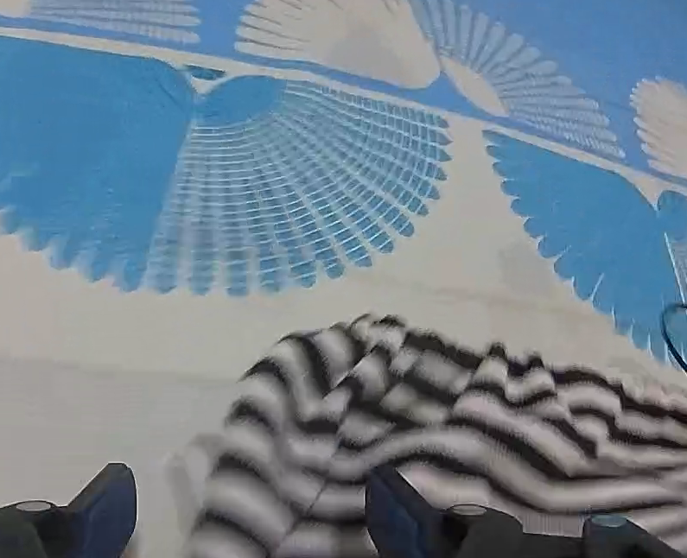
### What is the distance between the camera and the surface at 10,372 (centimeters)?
20.9 centimeters.

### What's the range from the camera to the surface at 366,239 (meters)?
0.301 meters.

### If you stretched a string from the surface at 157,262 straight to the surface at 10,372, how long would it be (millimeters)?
76 millimeters.

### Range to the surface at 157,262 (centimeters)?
25.6 centimeters.

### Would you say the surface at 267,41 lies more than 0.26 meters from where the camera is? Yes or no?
Yes.

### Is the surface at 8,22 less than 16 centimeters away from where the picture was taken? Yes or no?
No.

